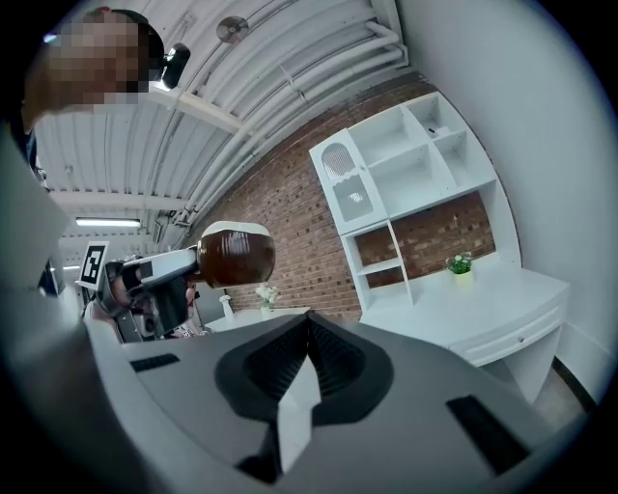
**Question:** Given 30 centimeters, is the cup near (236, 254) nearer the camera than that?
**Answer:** Yes.

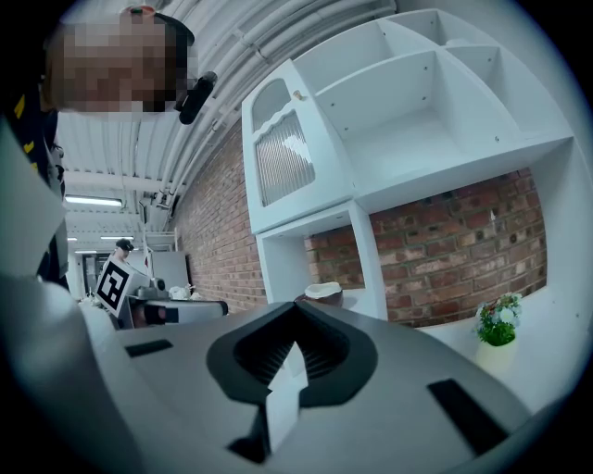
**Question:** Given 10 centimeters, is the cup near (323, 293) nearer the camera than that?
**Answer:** No.

